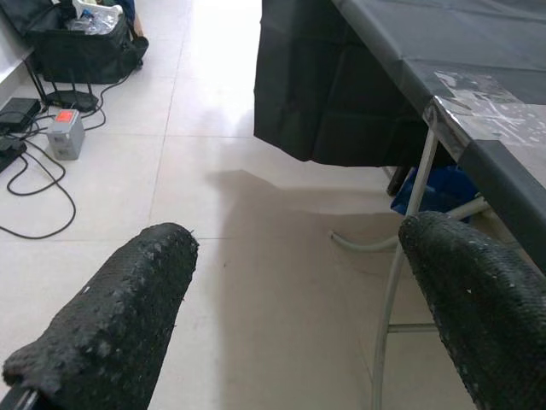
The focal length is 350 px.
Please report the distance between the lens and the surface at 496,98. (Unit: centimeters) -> 27.0
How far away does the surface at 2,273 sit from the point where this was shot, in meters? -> 0.829
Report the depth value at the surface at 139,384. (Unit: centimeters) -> 6.7
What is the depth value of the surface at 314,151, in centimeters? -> 93.2
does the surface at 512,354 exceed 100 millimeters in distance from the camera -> No.
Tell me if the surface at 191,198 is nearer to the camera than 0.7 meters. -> No.
